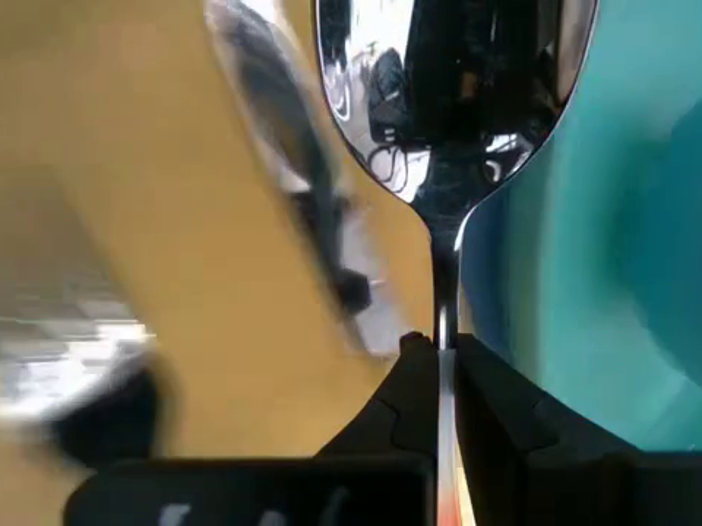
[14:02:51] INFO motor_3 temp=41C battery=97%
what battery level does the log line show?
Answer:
97%
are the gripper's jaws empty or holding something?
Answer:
they're closed around the thin handle of a spoon.
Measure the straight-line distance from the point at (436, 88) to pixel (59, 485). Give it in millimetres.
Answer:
Looks like 98 millimeters.
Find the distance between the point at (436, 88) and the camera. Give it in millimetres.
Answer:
About 83 millimeters.
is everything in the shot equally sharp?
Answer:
no, the middle is fairly sharp but the left side is badly blurred.
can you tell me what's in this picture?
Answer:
a black gripper is holding a shiny metal spoon above a tan surface, with a teal, rounded item on the right and some blurry objects on the left.
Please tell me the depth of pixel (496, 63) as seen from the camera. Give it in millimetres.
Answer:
Roughly 82 millimeters from the viewpoint.
